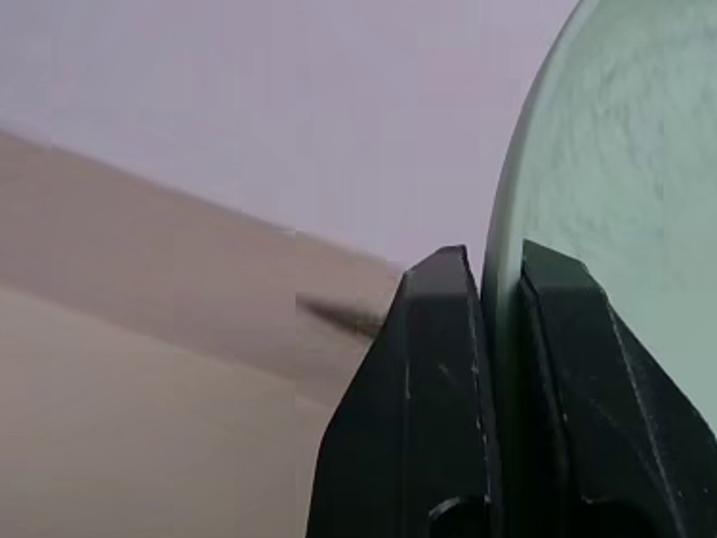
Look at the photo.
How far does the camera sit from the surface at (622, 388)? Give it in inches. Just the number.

2.7

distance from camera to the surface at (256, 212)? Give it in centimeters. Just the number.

65.6

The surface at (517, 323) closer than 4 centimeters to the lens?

no

